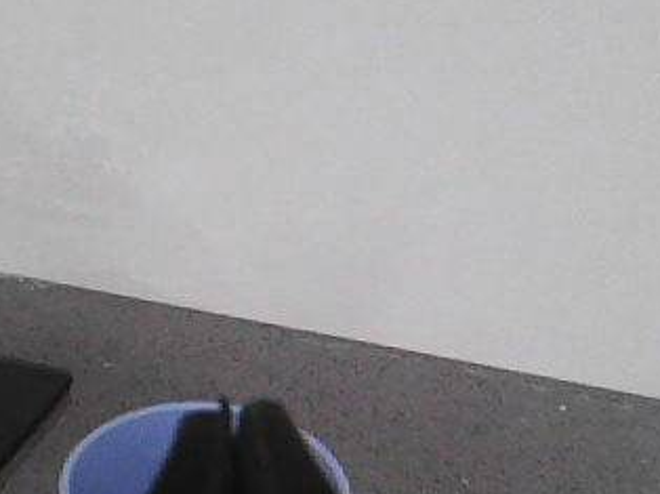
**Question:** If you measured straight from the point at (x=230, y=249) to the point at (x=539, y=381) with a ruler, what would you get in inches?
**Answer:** From the point at (x=230, y=249) to the point at (x=539, y=381) it is 7.3 in.

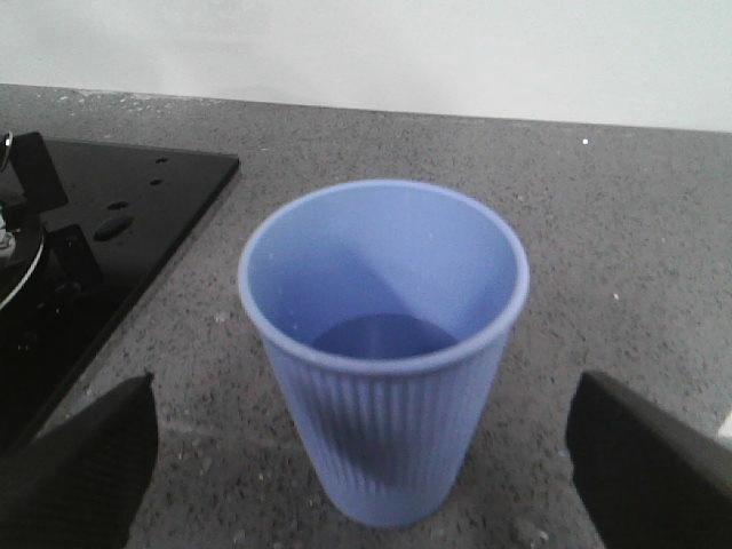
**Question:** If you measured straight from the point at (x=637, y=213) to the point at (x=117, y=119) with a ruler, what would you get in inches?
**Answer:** From the point at (x=637, y=213) to the point at (x=117, y=119) it is 15.8 in.

